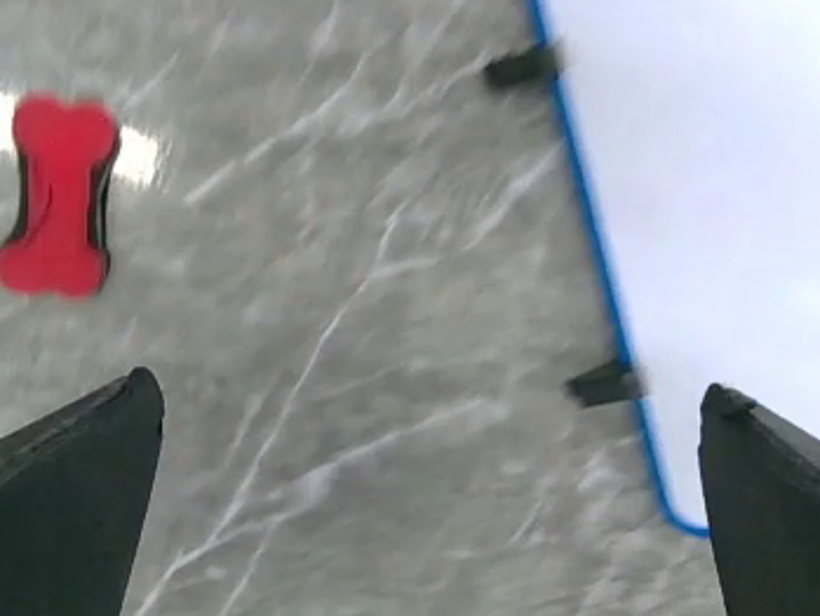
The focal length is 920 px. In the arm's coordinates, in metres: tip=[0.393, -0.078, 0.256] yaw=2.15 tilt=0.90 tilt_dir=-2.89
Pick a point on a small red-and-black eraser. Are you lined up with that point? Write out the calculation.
Small red-and-black eraser: at (55, 250)
Where the gripper would land, going straight down: (229, 307)
Offset right in the picture ≈ -0.066 m
Offset up in the picture ≈ 0.024 m
Picture right, in the arm's axes = (cos(yaw), sin(yaw)) = (cos(2.15), sin(2.15)) = (-0.547, 0.837)
Picture up, in the arm's axes = (-sin(yaw), cos(yaw)) = (-0.837, -0.547)
Move = offset right · picture right + offset up · picture up = -0.066 · (-0.547, 0.837) + 0.024 · (-0.837, -0.547) = (0.016, -0.068) m
New position = tip + move = (0.393, -0.078) + (0.016, -0.068) = (0.409, -0.146) m
Distance to move = √(0.016² + (-0.068)²) = 0.070 m
Lined up (within 0.02 m)? 0.070 ≥ 0.02, so no
